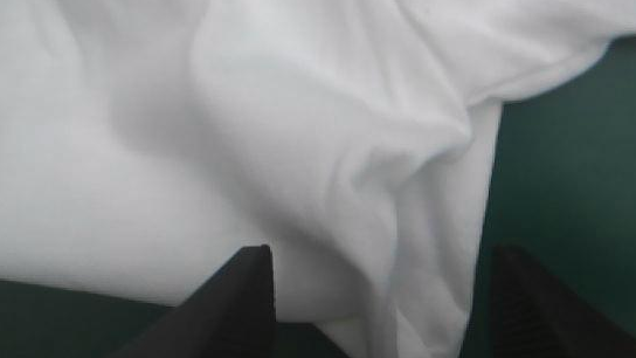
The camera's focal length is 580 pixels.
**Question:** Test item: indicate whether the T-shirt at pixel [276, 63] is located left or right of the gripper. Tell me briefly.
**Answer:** Confirmed: left.

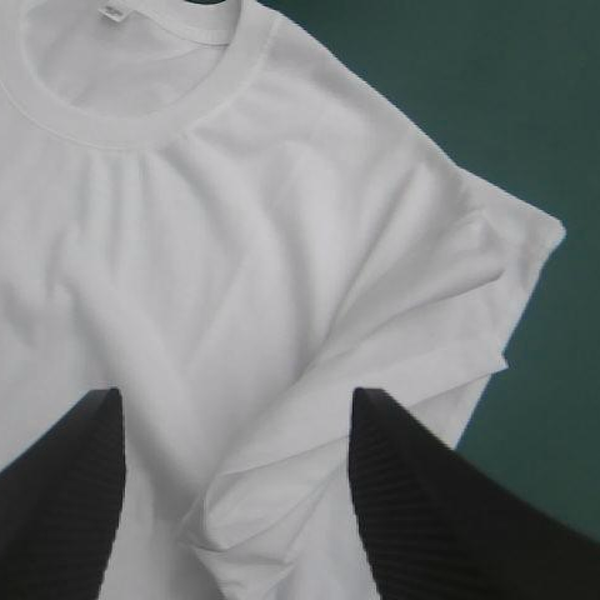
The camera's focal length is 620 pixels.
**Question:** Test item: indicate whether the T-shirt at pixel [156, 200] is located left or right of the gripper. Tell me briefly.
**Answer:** Confirmed: left.

